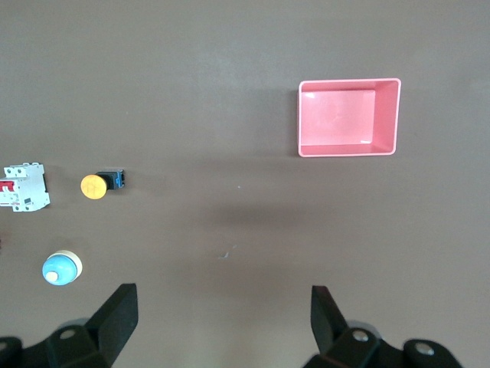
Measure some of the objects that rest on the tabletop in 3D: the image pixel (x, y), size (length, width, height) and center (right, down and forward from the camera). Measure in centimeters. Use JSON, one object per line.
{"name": "pink plastic box", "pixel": [338, 117], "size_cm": [14.0, 11.4, 5.3], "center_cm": [16.0, -10.5, 47.2]}
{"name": "blue and white bottle", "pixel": [62, 267], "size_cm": [5.7, 5.5, 3.8], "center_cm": [-34.3, 15.6, 55.5]}

